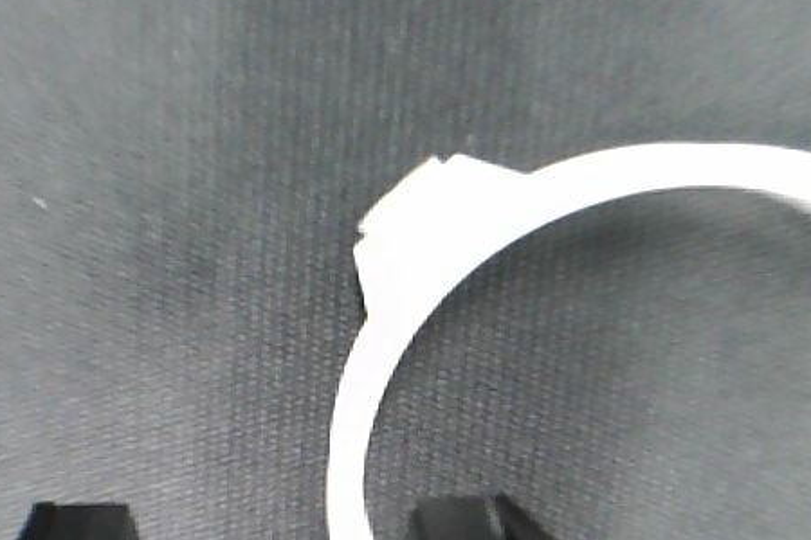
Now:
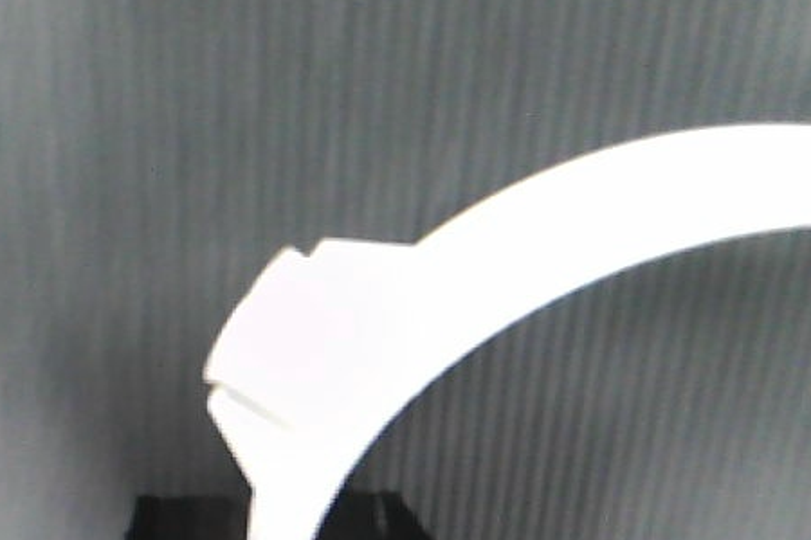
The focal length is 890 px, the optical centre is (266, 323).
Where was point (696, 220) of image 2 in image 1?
[640, 174]
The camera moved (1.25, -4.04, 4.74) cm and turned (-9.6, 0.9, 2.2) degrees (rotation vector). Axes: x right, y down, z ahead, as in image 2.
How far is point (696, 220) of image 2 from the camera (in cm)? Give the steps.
Match in image 1: (640, 174)
Lens distortion: small
With the camera's turn undone = (640, 174) rotated by (9.6, -0.9, -2.2) degrees = (631, 1)
Disparity in y = 1 − 220 = -219 px
Pixels from centre = 1 − 323 = -322 px
Depth = (focal length × move down − pixels from centre × move ahead) / disparity = (890 × (-4.04) − (-322) × 4.74) / (-219) = (-3595.6 − (-1526.28)) / (-219) = -2069.32 / (-219) = 9.4 cm
